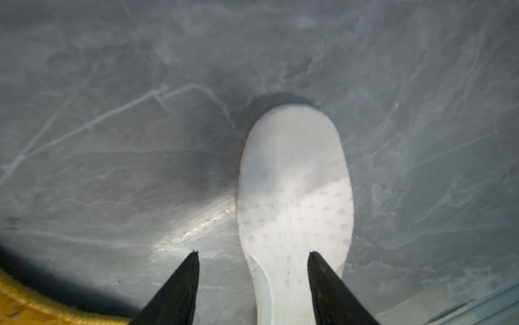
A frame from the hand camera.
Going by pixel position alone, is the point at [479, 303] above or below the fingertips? below
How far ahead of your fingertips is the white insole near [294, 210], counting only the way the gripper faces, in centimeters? 3.3
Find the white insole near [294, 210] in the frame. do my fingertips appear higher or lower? lower
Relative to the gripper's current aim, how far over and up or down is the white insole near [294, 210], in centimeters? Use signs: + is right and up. [+2.7, +0.4]
